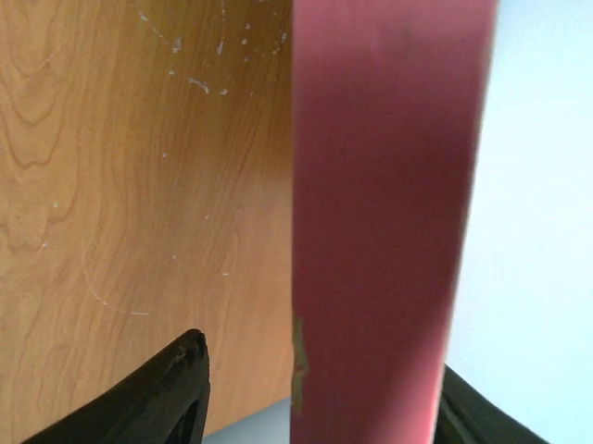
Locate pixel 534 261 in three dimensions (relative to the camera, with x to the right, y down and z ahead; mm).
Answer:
(365, 63, 551)

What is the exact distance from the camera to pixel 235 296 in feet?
1.358

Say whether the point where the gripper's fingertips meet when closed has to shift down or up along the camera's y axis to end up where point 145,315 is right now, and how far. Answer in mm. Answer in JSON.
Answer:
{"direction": "down", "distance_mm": 58}

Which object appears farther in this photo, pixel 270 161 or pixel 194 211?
pixel 270 161

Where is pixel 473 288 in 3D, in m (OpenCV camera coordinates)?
(0.302, 0.116, 0.613)

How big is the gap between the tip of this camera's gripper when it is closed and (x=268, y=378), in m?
0.473

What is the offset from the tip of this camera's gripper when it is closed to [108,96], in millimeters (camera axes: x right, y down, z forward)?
(-133, -120, 157)

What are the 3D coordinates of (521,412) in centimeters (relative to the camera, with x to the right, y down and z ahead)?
(35.3, 30.1, 56.2)

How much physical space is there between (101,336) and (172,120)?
19.8 centimetres

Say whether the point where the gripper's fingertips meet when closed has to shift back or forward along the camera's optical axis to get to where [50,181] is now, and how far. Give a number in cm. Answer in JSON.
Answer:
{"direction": "forward", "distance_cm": 15.2}

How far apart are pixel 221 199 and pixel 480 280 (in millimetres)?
474

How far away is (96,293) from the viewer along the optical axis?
0.300 m

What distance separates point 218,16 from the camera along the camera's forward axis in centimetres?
28.4

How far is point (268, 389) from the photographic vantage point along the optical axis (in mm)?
535

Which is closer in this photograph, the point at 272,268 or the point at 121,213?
the point at 121,213

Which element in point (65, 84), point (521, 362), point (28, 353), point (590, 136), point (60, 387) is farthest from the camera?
point (521, 362)

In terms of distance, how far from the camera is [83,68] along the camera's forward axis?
0.777ft

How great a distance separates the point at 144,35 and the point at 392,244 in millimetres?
270

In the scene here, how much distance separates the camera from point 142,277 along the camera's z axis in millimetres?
323

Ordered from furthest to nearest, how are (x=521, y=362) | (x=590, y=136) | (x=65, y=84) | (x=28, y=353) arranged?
(x=521, y=362), (x=590, y=136), (x=28, y=353), (x=65, y=84)

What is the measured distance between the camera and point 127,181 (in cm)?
28.3

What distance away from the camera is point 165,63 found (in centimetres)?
27.1

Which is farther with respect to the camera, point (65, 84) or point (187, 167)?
point (187, 167)

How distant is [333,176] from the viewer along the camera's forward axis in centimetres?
5.4

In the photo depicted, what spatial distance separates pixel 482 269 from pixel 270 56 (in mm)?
492

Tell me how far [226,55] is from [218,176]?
10.4cm

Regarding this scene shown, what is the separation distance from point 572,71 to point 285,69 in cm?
44.8
